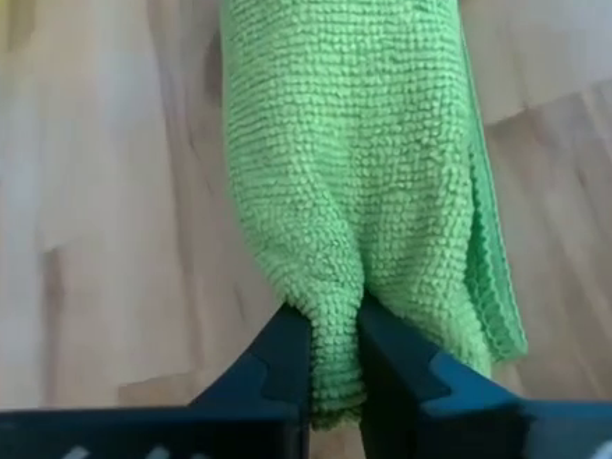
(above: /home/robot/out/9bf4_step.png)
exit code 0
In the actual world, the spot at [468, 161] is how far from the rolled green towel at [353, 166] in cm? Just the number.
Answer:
2.3
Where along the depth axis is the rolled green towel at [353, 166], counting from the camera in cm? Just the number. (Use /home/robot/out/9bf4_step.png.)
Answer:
9.7
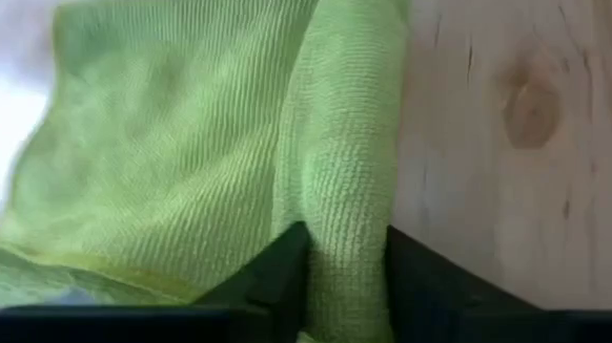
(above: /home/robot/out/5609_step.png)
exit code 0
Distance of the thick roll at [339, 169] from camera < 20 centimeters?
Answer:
Yes.
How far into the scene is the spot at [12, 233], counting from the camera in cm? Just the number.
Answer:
14.5
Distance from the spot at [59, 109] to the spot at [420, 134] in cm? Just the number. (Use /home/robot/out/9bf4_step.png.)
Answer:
14.4
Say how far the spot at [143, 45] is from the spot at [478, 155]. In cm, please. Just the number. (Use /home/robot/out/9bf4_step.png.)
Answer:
11.7
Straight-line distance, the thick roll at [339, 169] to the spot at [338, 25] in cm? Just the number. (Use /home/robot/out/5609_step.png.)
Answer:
5.5
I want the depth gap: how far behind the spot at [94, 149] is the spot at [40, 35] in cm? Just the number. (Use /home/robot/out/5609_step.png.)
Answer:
2.7
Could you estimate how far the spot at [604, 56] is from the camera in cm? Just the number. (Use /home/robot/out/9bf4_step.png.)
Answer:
8.8
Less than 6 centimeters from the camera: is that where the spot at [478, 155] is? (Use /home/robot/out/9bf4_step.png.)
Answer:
No.
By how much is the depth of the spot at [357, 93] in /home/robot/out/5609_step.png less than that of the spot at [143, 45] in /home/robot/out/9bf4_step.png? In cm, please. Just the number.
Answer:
4.6
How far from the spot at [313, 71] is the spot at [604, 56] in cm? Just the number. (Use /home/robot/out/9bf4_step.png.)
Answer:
5.6
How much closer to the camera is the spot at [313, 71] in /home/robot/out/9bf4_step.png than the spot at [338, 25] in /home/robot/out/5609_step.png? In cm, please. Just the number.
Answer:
2.2
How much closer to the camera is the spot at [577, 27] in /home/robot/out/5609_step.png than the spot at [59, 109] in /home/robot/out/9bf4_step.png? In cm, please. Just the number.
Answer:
6.4
